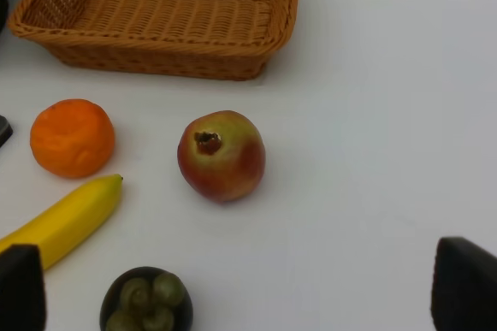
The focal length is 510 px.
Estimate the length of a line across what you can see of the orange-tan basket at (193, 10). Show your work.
Real size ≈ 29.8 cm
Edges: (19, 4), (295, 15)
Size in pixels = sqrt((295 - 19)^2 + (15 - 4)^2) = 276 px
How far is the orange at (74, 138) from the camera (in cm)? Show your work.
Real size ≈ 7.2 cm
Edges: (30, 138), (114, 138)
Size in pixels = 114 - 30 = 84 px
Distance = focal length * real size / size in pixels = 510 * 7.2 / 84 = 43.7 cm
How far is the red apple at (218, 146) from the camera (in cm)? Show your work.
Real size ≈ 7.5 cm
Edges: (207, 114), (236, 199)
Size in pixels = sqrt((236 - 207)^2 + (199 - 114)^2) = 90 px
Distance = focal length * real size / size in pixels = 510 * 7.5 / 90 = 42.5 cm
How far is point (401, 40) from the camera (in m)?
0.580
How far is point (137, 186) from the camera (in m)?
0.473
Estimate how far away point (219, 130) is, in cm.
40.0
